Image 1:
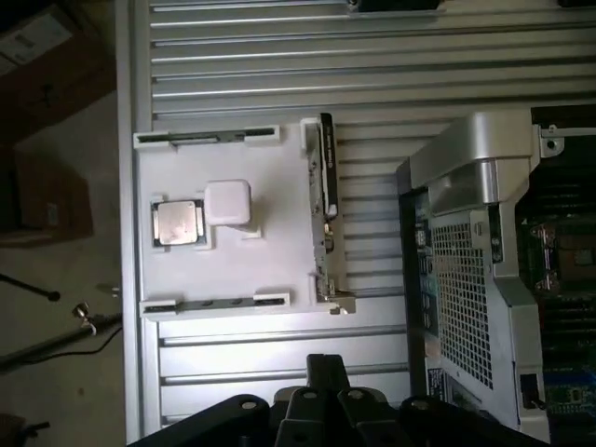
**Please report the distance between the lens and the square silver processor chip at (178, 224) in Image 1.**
Around 14.4 inches.

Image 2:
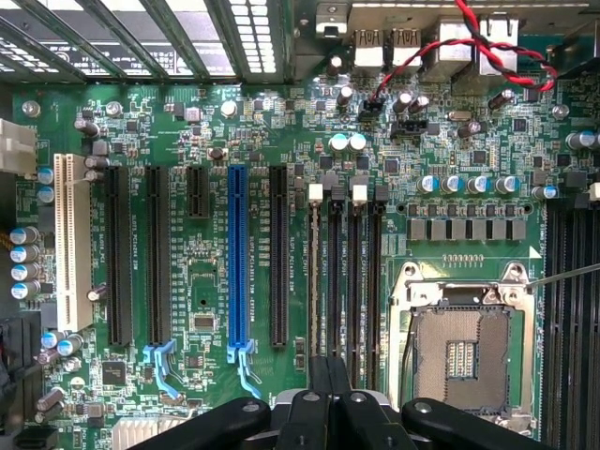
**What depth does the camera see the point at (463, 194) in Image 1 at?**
Its depth is about 10.2 inches.

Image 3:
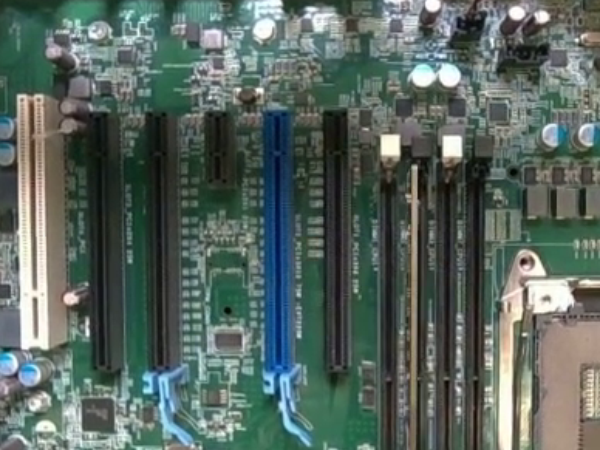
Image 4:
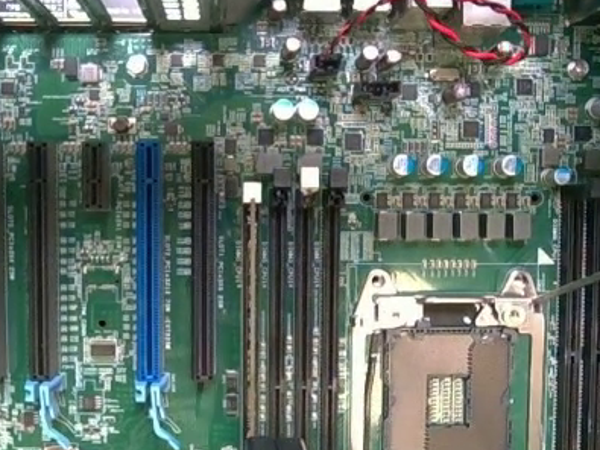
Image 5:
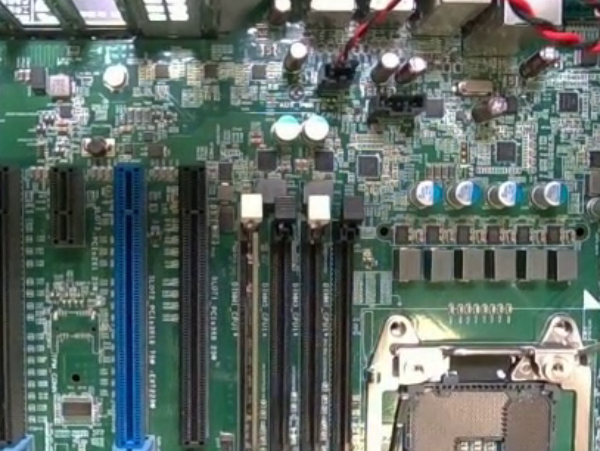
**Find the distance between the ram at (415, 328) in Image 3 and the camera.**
The ram at (415, 328) in Image 3 sits about 8.4 inches away.

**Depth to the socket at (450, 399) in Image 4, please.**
I'd say 9.6 inches.

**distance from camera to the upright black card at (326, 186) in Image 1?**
About 12.1 inches.

